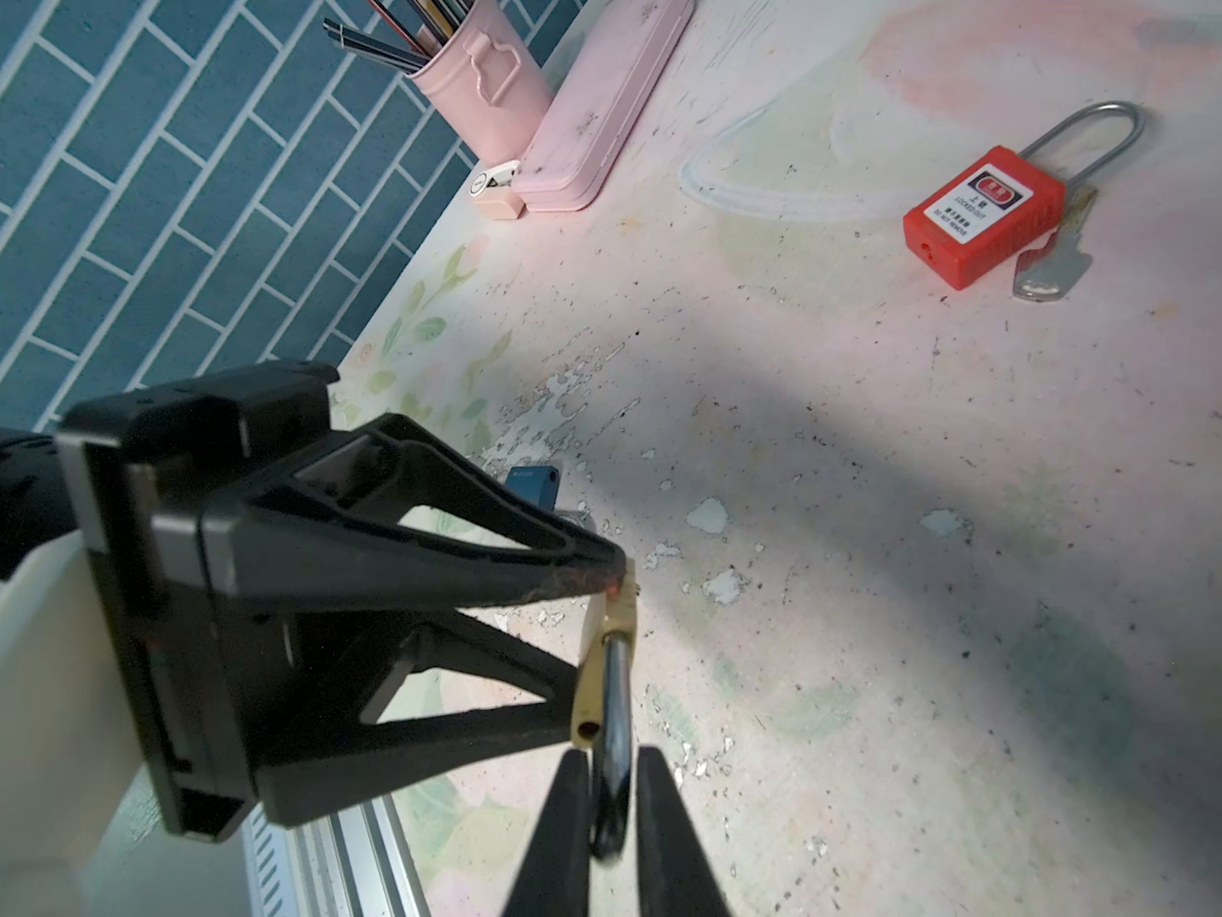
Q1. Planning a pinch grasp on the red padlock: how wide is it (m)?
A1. That'd be about 0.041 m.

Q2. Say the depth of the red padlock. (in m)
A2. I'd estimate 0.219 m.

